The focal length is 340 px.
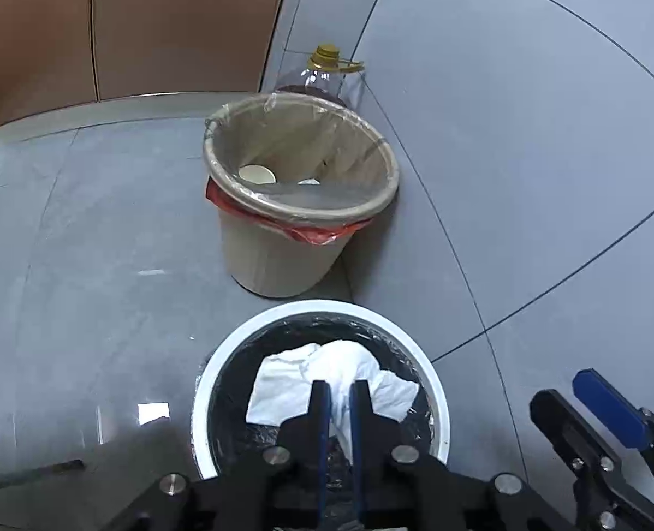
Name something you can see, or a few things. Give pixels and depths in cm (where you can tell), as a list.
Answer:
- black liner (232,398): 30.0 cm
- crumpled white tissue (328,378): 12.0 cm
- tiled wall (563,153): 22.4 cm
- yellow cap (326,54): 50.6 cm
- clear liner (301,208)

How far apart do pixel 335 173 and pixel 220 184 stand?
25.7 centimetres

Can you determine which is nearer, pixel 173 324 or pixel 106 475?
pixel 106 475

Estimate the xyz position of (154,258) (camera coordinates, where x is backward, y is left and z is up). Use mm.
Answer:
(-580, 329, 20)

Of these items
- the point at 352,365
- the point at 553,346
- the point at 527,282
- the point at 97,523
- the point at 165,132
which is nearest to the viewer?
the point at 352,365

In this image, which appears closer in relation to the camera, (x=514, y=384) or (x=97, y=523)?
(x=514, y=384)

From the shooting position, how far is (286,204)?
1.203 feet

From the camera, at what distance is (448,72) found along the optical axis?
13.93 inches

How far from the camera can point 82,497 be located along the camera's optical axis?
0.32 meters

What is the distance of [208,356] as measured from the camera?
516 mm

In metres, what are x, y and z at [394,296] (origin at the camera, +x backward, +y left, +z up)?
(-0.508, -0.104, -0.046)

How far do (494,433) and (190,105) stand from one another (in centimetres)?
97.0

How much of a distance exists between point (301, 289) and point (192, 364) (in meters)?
0.23

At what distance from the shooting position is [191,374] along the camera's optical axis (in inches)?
19.34

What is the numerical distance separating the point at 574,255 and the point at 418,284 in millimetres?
240

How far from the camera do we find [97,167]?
2.149ft

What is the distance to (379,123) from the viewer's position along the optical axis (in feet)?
1.72

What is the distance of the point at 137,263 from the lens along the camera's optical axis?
565 millimetres
